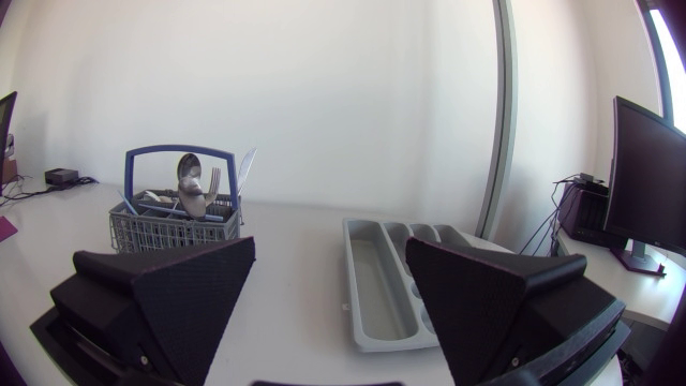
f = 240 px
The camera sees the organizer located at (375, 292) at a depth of 0.375 m.
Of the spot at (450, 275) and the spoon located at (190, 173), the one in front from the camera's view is the spot at (450, 275).
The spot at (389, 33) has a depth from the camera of 0.720 m.
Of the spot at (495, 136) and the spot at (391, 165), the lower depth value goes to the spot at (495, 136).
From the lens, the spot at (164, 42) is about 0.649 m away.
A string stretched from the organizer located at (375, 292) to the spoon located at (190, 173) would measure 0.351 m.
